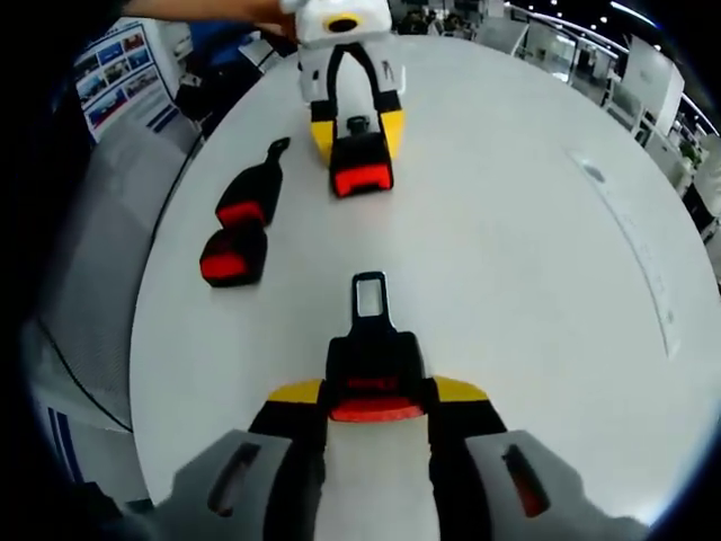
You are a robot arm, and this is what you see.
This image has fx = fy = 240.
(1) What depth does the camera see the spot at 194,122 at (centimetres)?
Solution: around 117.9 cm
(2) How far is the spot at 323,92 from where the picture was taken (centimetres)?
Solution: around 16.6 cm
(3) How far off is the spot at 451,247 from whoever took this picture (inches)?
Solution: around 6.4 in
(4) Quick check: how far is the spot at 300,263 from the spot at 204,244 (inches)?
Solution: around 4.8 in
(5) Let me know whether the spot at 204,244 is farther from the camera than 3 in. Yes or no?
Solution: yes
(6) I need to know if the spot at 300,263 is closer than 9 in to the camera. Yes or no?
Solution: yes
